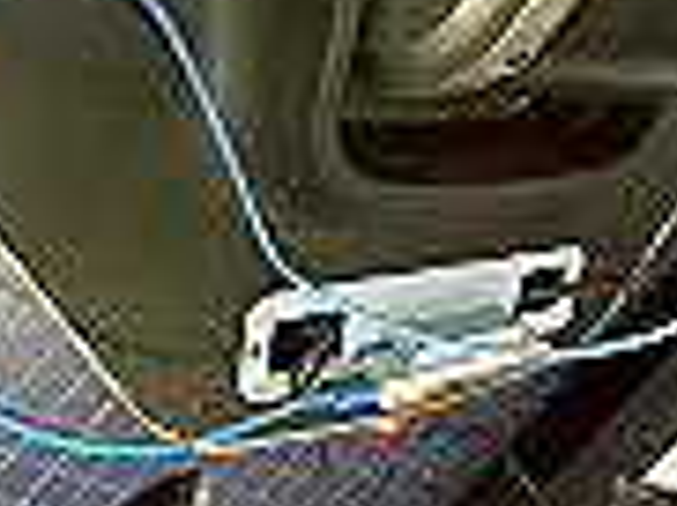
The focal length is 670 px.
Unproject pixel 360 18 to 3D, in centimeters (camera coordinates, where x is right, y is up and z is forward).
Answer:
(0.7, 7.7, 22.0)

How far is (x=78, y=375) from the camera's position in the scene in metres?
0.632

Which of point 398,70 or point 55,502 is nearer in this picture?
point 398,70

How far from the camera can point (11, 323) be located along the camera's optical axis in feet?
1.857

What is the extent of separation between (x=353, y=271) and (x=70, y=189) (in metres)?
0.131

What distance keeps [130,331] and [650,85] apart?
0.213 meters

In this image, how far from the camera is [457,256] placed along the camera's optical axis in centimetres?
33.4

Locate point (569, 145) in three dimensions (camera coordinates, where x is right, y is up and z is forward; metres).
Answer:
(0.117, 0.055, 0.351)

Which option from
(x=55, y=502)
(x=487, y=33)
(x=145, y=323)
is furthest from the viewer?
(x=55, y=502)

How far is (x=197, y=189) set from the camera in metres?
0.241

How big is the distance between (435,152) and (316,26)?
0.343 ft

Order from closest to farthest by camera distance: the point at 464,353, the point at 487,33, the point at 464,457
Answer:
the point at 487,33 → the point at 464,353 → the point at 464,457

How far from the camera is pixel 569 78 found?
225mm

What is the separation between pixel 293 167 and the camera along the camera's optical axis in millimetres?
248

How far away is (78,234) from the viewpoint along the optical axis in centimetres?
21.9

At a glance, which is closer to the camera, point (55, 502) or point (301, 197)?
point (301, 197)

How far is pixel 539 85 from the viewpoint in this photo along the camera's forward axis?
8.92 inches

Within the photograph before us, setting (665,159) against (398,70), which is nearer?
(398,70)

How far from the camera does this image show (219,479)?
32.49 inches

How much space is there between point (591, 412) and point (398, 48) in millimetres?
1250

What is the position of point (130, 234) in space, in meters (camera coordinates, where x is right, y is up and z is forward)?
(-0.074, 0.007, 0.231)

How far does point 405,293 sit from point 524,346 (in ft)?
0.231

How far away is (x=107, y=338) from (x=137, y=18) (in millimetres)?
113
